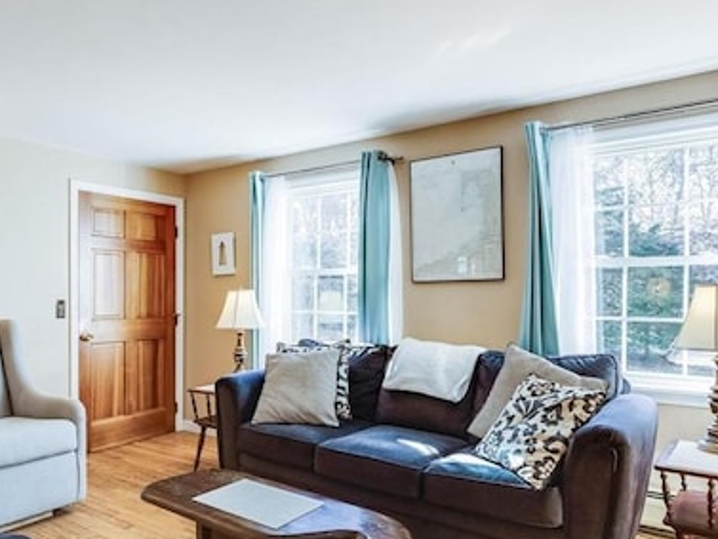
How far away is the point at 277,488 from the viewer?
2136 mm

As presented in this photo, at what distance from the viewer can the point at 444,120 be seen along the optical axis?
11.7 feet

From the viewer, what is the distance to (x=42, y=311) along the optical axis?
3.61 metres

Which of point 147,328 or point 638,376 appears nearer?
point 638,376

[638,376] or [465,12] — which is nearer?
[465,12]

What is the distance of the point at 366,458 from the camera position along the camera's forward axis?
2517 millimetres

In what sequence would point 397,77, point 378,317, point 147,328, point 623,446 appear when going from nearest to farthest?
point 623,446, point 397,77, point 378,317, point 147,328

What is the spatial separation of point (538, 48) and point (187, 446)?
348 centimetres

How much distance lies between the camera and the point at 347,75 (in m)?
2.82

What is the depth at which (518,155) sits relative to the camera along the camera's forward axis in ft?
11.0

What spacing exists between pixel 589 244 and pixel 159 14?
2.40m

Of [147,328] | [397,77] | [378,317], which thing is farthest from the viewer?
[147,328]

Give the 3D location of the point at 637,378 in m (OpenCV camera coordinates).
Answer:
(1.43, 0.58, 3.06)

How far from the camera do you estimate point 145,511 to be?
287 cm

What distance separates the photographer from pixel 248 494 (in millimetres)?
2047

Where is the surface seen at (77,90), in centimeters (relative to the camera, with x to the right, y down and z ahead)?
(-148, -93, 280)

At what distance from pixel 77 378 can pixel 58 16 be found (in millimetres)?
2619

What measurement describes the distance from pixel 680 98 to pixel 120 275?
3.73 metres

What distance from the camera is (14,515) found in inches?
101

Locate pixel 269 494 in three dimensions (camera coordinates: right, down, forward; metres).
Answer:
(-0.35, 0.87, 2.06)

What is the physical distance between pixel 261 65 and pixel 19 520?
2.61 m

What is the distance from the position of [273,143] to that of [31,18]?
6.60ft

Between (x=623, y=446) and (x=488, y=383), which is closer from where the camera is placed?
(x=623, y=446)
